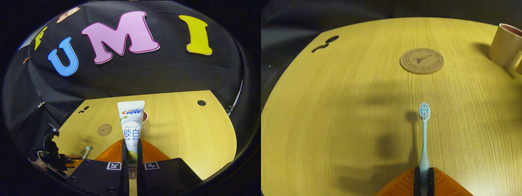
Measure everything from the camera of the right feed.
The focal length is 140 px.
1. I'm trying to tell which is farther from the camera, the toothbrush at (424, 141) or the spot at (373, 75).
It's the spot at (373, 75).
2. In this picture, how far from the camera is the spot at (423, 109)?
Its depth is about 15.7 cm.
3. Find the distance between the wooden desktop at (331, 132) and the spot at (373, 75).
My estimate is 13.5 cm.
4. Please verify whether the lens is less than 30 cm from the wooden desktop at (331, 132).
yes
